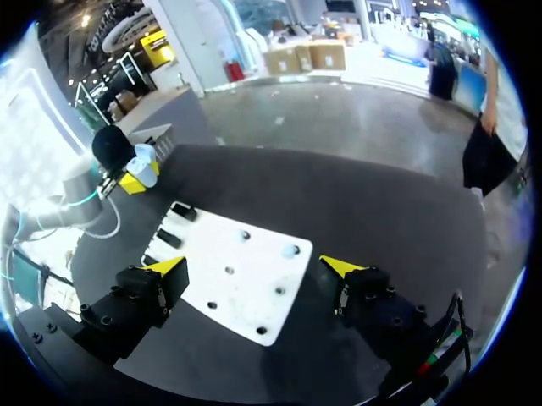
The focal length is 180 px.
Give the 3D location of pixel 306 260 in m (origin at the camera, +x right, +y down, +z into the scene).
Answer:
(0.063, 0.085, 0.227)

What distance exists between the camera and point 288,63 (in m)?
2.198

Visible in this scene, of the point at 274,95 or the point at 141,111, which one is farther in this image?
the point at 274,95

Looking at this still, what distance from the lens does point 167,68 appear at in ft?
11.308

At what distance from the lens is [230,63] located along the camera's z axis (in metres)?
2.669

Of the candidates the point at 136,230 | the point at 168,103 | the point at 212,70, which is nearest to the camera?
the point at 136,230

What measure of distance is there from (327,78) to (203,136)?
2043 millimetres

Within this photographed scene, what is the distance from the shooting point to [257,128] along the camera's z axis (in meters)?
1.785

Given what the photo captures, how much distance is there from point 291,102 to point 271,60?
1111 millimetres

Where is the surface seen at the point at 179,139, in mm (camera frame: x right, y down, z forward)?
(-568, -413, 1136)

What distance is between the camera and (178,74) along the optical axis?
3486 millimetres

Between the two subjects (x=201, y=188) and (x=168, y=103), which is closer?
(x=201, y=188)

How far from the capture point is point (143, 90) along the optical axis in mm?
4409

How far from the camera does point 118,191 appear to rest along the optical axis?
504 mm

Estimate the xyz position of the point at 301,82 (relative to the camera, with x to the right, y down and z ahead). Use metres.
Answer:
(0.634, -1.753, 2.278)

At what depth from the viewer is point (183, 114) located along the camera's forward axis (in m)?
1.089

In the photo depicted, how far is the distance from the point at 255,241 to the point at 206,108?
294.6 cm

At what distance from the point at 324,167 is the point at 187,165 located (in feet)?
1.108

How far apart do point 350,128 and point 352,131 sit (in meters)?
0.054

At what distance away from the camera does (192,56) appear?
7.816ft

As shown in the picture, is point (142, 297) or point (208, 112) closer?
point (142, 297)

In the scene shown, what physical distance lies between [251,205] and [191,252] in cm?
13.3

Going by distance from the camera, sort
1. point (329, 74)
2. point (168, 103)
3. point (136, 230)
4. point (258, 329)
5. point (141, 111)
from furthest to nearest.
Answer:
point (329, 74)
point (141, 111)
point (168, 103)
point (136, 230)
point (258, 329)
